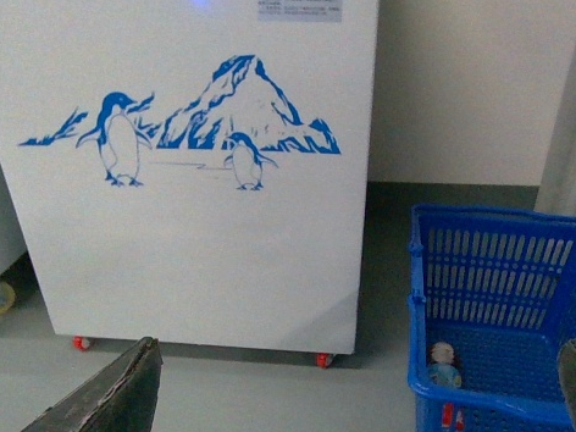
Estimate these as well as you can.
For this image, determine the depth of the drink at (444,370). Answer in a sentence.
Answer:
The z-distance from the camera to the drink at (444,370) is 77.6 cm.
Calculate the distance from the drink at (444,370) to point (26,234). Answer in a sentence.
Answer:
The vector from the drink at (444,370) to point (26,234) has a length of 70.4 cm.
Camera-to-point (253,59) range? Answer in a sentence.
Answer:
From the lens, point (253,59) is about 61.2 cm away.
